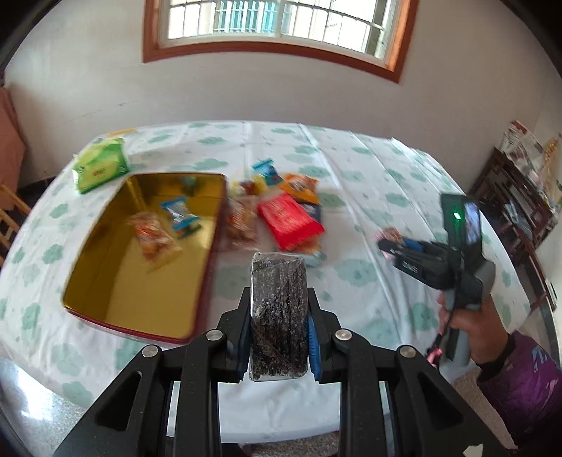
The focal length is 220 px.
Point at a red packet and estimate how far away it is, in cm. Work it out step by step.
Location: (287, 221)
Endpoints: (271, 230), (304, 210)
Size in pixels = √((304 − 271)² + (230 − 210)²) = 39 px
True size ≈ 5.4 cm
Depth = focal length × true size ÷ size in pixels = 220 × 5.4 ÷ 39 = 30.5 cm
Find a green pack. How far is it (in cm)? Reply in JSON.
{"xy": [100, 164], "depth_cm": 31.1}
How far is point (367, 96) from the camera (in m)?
1.060
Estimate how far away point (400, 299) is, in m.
0.259
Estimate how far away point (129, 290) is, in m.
0.219
